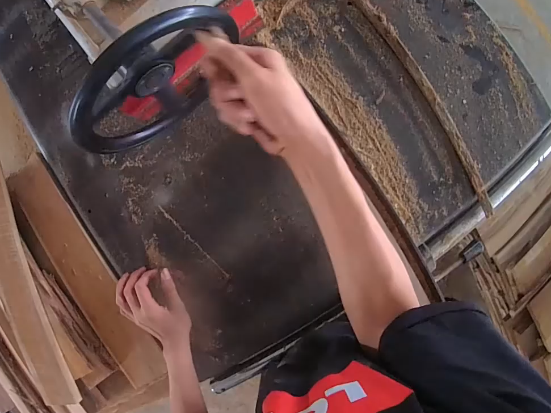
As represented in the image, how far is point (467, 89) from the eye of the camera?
0.526 metres

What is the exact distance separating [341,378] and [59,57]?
2.423 feet

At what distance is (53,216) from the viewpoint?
0.588 meters

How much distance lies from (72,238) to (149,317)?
0.235 meters

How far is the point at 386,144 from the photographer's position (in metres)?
0.544

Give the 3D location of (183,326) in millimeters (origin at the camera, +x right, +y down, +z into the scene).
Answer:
(-144, 194, 528)

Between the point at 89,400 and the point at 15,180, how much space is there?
1.685ft

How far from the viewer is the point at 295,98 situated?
0.296 meters

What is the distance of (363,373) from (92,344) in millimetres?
531

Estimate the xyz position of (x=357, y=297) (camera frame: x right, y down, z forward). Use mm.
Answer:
(87, 91, 346)

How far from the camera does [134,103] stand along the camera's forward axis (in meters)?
0.472

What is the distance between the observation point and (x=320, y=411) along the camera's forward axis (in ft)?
0.861

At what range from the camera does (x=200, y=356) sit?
0.583 metres

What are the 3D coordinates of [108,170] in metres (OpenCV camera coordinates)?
(-0.297, -0.069, 0.580)

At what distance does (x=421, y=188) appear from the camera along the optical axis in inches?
21.36

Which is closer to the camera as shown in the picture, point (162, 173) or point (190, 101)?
point (190, 101)

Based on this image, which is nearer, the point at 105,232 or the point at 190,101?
the point at 190,101

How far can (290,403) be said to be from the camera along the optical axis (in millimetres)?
302

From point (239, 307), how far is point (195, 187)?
0.216 metres

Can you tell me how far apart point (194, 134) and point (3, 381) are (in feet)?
2.402
